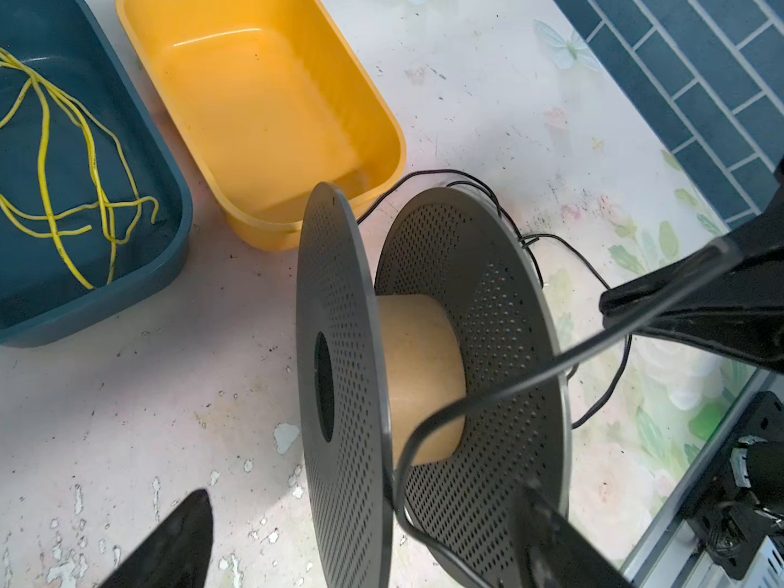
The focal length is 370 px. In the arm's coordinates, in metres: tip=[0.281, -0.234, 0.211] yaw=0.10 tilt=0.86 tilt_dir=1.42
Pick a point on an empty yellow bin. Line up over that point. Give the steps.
Empty yellow bin: pixel (255, 99)
Where the gripper would land: (278, 460)
Error right in the image ≈ -0.044 m
Error up in the image ≈ 0.303 m
Image right, in the arm's axes = (cos(yaw), sin(yaw)) = (cos(0.10), sin(0.10)) = (0.995, 0.100)
Image up, in the arm's axes = (-sin(yaw), cos(yaw)) = (-0.100, 0.995)
Move = error right × image right + error up × image up = -0.044 × (0.995, 0.100) + 0.303 × (-0.100, 0.995) = (-0.074, 0.297) m
Goal = tip + move = (0.281, -0.234) + (-0.074, 0.297) = (0.207, 0.063) m
Distance to move = √((-0.074)² + 0.297²) = 0.306 m
Lined up already (within 0.02 m)? 0.306 ≥ 0.02, so no
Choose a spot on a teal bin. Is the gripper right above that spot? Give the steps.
Teal bin: pixel (35, 328)
Where the gripper would land: (278, 460)
Error right in the image ≈ -0.143 m
Error up in the image ≈ 0.069 m
Image right, in the arm's axes = (cos(yaw), sin(yaw)) = (cos(0.10), sin(0.10)) = (0.995, 0.100)
Image up, in the arm's axes = (-sin(yaw), cos(yaw)) = (-0.100, 0.995)
Move = error right × image right + error up × image up = -0.143 × (0.995, 0.100) + 0.069 × (-0.100, 0.995) = (-0.149, 0.054) m
Goal = tip + move = (0.281, -0.234) + (-0.149, 0.054) = (0.132, -0.180) m
Distance to move = √((-0.149)² + 0.054²) = 0.158 m
Lined up (within 0.02 m)? 0.158 ≥ 0.02, so no
